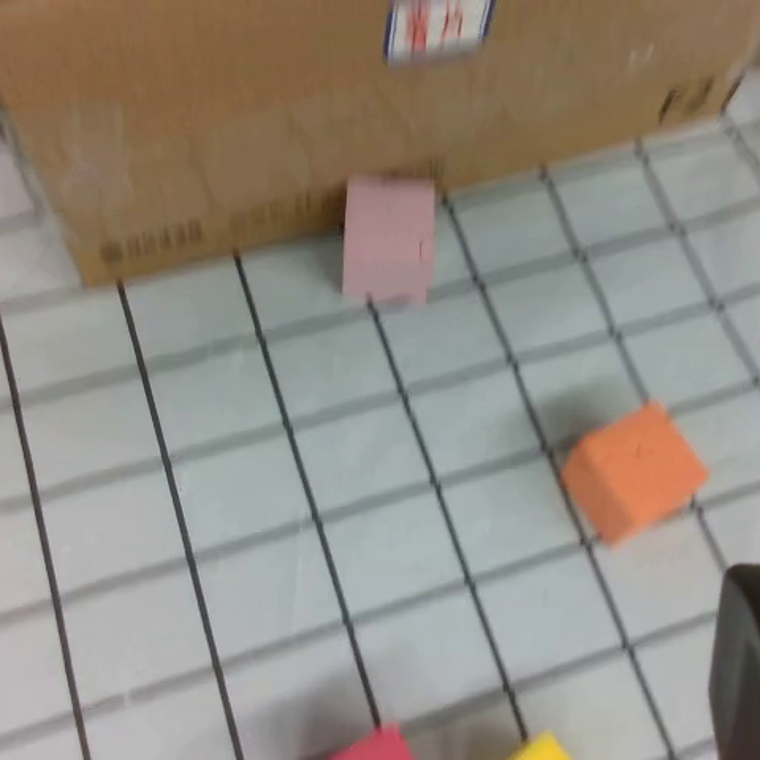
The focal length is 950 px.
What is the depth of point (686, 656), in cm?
34.7
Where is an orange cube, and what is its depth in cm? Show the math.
Position in the image: (632, 471)
Opposite edges: (580, 506), (682, 438)
Span in the image = sqrt((682 - 580)^2 + (506 - 438)^2) = 123 px
Physical span ≈ 4.6 cm
Depth = focal length * physical span / span in the image = 950 * 4.6 / 123 = 35.5 cm
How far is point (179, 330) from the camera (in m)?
0.39
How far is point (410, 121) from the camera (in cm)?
36.4
